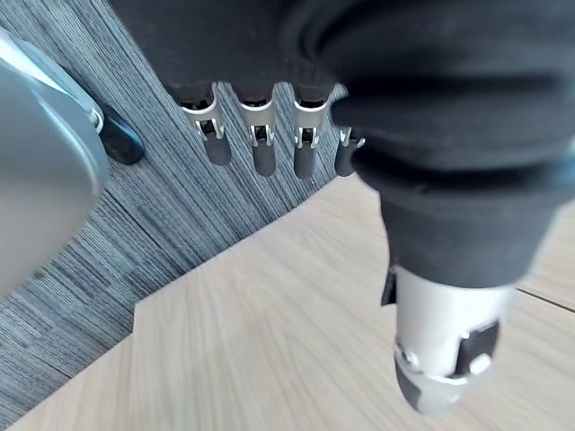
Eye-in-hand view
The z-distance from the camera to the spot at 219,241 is 66.0 centimeters.
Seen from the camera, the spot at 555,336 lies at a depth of 26.1 centimeters.
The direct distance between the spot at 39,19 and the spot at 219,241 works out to 49.5 centimeters.
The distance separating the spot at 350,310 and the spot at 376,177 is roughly 32.8 centimeters.
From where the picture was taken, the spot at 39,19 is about 42.8 centimeters away.
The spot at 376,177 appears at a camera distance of 6.3 centimeters.
